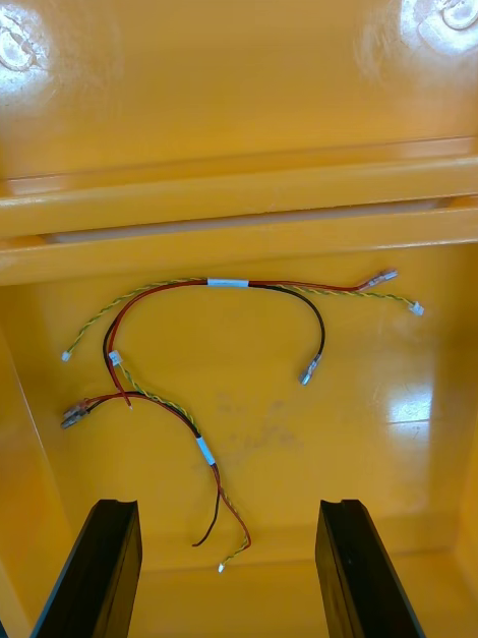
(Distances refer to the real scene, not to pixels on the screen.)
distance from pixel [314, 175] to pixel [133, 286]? 123 mm
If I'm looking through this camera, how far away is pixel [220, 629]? 290 mm
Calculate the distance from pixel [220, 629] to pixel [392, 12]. 391 mm
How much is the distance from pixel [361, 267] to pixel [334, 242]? 78 mm
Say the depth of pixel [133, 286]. 228 mm
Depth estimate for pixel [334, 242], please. 158 mm
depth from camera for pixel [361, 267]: 229 mm
